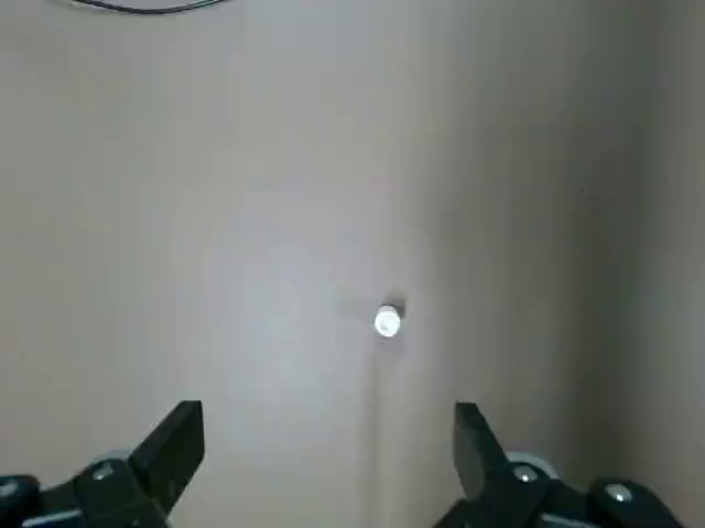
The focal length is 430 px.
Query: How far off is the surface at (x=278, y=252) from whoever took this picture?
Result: 60.8 centimetres.
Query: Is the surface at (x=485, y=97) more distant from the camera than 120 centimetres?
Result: No.
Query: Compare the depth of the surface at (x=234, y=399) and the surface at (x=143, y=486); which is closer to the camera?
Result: The surface at (x=143, y=486).
